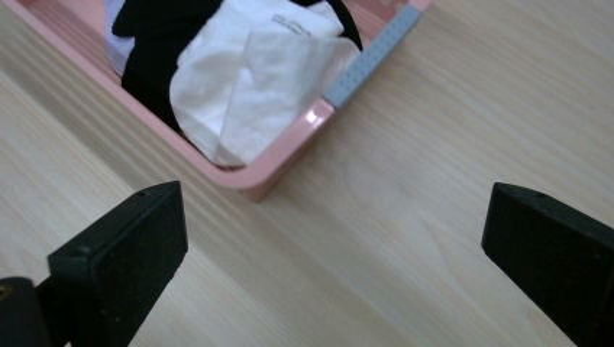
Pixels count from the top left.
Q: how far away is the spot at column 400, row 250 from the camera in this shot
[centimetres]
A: 21.3
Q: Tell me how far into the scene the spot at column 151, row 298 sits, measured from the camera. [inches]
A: 2.9
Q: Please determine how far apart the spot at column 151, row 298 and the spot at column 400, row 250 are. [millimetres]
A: 174
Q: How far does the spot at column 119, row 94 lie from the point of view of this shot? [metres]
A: 0.153
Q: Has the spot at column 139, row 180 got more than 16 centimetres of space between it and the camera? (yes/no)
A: yes
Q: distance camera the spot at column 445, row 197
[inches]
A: 8.9
